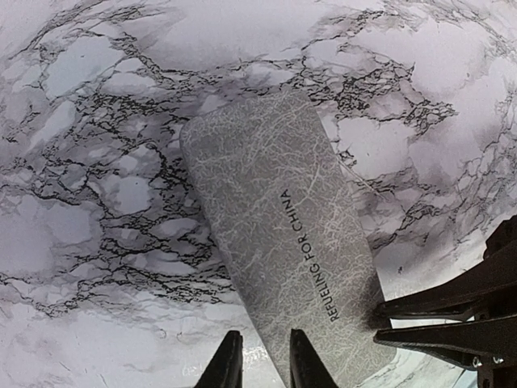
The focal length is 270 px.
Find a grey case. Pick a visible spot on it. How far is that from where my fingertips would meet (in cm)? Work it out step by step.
Where the fingertips would meet: pixel (266, 341), depth ≈ 9.3 cm
Grey case: pixel (266, 175), depth ≈ 11.7 cm
Forward = object depth − fingertip depth = 11.7 − 9.3 = 2.4 cm
Right of the fingertips ≈ 0.1 cm
Down from the fingertips ≈ -6.3 cm
Total distance = √(forward² + right² + down²) = √(2.4² + 0.1² + (-6.3)²) = 6.7 cm
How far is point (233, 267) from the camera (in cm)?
11.3
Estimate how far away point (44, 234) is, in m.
0.129
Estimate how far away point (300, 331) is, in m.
0.087
